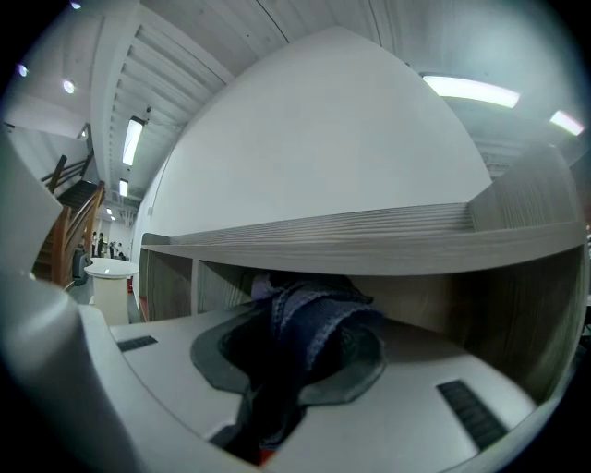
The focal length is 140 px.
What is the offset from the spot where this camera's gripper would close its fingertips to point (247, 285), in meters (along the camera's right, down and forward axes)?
(-0.041, 0.002, 0.028)

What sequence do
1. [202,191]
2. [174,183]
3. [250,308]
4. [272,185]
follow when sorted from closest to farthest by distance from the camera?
[250,308]
[272,185]
[202,191]
[174,183]

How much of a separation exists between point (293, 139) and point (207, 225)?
319mm

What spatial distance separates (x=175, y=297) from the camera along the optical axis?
0.929ft

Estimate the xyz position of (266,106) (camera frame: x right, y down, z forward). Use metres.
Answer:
(-0.090, -0.417, 0.367)

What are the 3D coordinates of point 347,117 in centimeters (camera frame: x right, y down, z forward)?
(10.4, -22.2, 21.5)

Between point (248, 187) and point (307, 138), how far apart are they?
165 mm

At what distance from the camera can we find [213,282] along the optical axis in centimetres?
10.3

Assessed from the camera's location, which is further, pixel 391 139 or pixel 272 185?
pixel 272 185

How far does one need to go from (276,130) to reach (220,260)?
0.353 metres

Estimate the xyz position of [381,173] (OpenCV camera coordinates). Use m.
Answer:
(0.126, -0.085, 0.172)

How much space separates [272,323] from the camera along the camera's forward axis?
0.277 feet

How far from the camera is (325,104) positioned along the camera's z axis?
0.249 metres

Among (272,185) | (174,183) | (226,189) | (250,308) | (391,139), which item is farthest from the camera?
(174,183)

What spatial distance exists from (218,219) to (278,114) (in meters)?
0.335

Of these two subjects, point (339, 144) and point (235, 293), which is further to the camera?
point (339, 144)

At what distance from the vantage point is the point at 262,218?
0.262 meters

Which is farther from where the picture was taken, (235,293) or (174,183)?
(174,183)

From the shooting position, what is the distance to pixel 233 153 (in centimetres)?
38.2

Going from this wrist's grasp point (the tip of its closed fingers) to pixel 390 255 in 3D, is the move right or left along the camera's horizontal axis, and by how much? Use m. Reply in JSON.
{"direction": "right", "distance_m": 0.038}

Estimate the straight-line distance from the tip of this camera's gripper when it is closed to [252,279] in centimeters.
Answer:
5.4

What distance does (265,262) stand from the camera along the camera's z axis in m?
0.062

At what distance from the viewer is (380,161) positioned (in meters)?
0.175

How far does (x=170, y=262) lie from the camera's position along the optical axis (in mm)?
286

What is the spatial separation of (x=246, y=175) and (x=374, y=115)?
304 millimetres

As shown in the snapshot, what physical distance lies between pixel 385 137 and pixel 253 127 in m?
0.376

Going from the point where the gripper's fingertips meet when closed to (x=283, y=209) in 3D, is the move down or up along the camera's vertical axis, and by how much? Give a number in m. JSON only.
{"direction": "up", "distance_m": 0.094}
